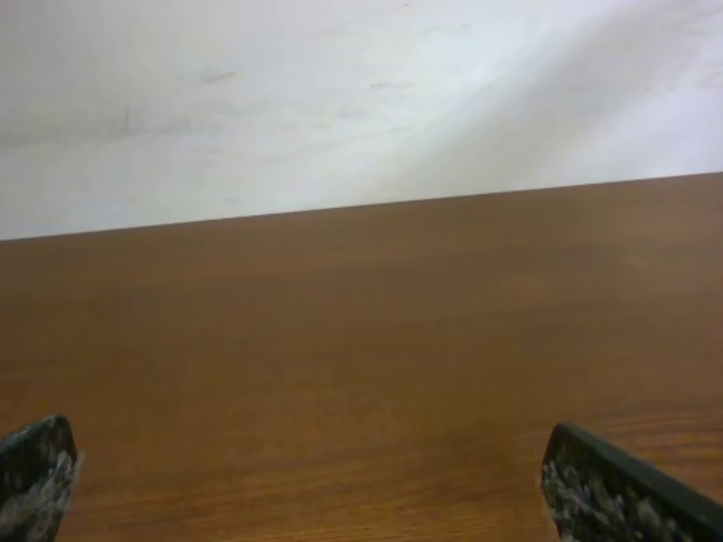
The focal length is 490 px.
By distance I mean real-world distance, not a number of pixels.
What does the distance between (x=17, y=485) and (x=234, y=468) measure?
236 mm

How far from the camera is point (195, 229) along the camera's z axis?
1.931 feet

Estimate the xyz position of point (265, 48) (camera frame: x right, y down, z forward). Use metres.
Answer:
(-0.105, -0.243, 0.527)

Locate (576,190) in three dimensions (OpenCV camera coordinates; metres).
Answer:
(0.275, -0.104, 0.655)

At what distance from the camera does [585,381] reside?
0.352 meters

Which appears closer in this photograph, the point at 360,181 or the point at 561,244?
the point at 561,244

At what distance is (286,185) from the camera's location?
607 mm

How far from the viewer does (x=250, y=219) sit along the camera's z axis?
610mm

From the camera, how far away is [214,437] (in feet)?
1.020

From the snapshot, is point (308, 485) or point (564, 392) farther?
point (564, 392)

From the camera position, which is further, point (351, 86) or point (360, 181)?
point (360, 181)

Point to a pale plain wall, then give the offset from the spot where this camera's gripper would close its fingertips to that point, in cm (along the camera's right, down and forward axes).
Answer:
(286, 91), offset (-7.6, -23.9, 45.8)

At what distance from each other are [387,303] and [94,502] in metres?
0.270

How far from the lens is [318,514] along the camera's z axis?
0.265 metres

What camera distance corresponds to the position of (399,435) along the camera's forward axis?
0.311 meters

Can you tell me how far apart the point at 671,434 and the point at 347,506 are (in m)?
0.202

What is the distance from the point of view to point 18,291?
1.548ft

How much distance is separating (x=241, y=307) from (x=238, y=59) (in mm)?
282
